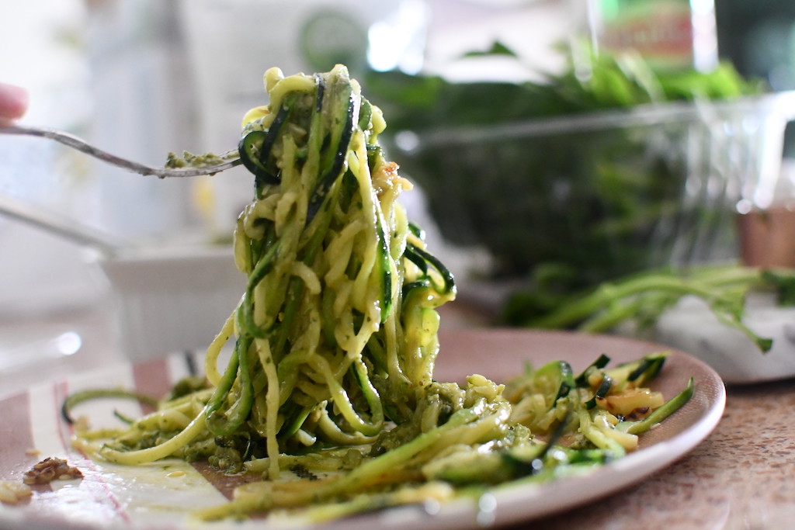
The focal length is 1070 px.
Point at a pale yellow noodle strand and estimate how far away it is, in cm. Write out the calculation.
Position in the image: (270, 405)
Opposite edges: (265, 340), (275, 478)
Size in pixels = √((275 - 265)² + (478 - 340)²) = 138 px
Physical size ≈ 4.9 cm
Depth = focal length × physical size / size in pixels = 1070 × 4.9 / 138 = 38.0 cm
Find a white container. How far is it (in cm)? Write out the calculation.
Position in the image: (171, 298)
Opposite edges: (114, 316), (244, 275)
Size in pixels = √((244 - 114)² + (316 - 275)²) = 136 px
Physical size ≈ 7.4 cm
Depth = focal length × physical size / size in pixels = 1070 × 7.4 / 136 = 58.2 cm
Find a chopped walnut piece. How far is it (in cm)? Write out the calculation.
Position in the image: (51, 471)
Opposite edges: (25, 474), (78, 469)
Size in pixels = √((78 - 25)² + (474 - 469)²) = 53 px
Physical size ≈ 1.9 cm
Depth = focal length × physical size / size in pixels = 1070 × 1.9 / 53 = 38.4 cm
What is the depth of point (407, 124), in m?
0.74
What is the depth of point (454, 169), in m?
0.70
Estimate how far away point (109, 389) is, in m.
0.48
